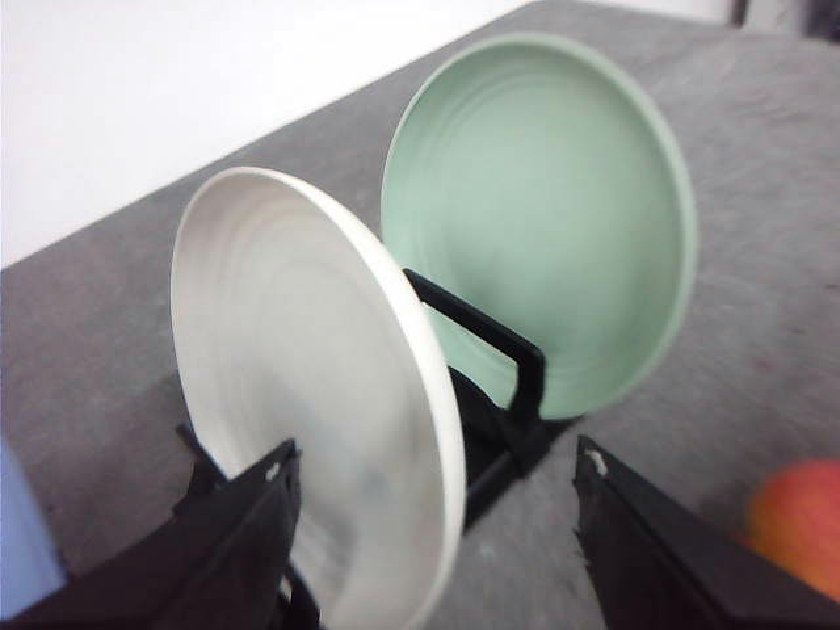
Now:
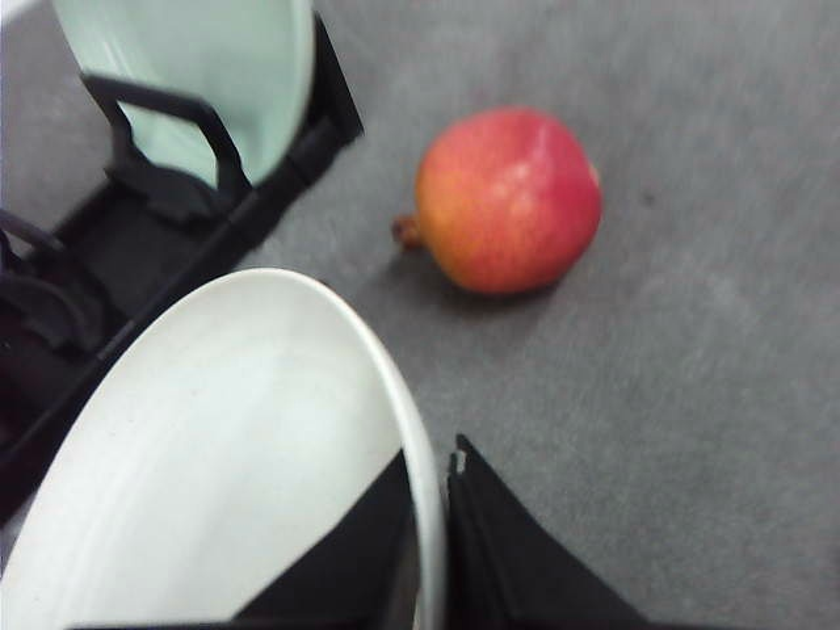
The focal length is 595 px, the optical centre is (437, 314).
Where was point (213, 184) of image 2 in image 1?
[501, 404]
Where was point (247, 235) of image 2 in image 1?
[522, 465]
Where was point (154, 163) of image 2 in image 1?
hidden
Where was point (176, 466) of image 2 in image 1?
out of view
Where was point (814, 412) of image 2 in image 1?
out of view
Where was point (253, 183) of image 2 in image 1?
[545, 419]
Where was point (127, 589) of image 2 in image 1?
out of view
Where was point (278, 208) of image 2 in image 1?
[551, 439]
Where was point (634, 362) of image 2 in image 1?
out of view
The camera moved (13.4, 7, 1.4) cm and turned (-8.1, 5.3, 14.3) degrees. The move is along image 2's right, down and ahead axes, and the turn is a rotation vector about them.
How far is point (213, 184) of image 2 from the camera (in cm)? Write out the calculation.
In image 1: (501, 404)
Lens distortion: small
Without the rotation = (501, 404) rotated by (8.1, -5.3, -14.3) degrees = (455, 308)
Parallax in x = 455 − 213 = 242 px
Pixels from centre = 455 − 437 = 18 px
Depth = (focal length × move right − pixels from centre × move ahead) ÷ parallax = (595 × 13.4 − 18 × 1.4) ÷ 242 = (7973 − 25.2) ÷ 242 = 7947.8 ÷ 242 = 32.8 cm
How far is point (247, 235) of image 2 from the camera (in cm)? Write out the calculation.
In image 1: (522, 465)
Lens distortion: small
Without the rotation = (522, 465) rotated by (8.1, -5.3, -14.3) degrees = (489, 360)
Parallax in x = 489 − 247 = 242 px
Pixels from centre = 489 − 437 = 52 px
Depth = (focal length × move right − pixels from centre × move ahead) ÷ parallax = (595 × 13.4 − 52 × 1.4) ÷ 242 = (7973 − 72.8) ÷ 242 = 7900.2 ÷ 242 = 32.6 cm
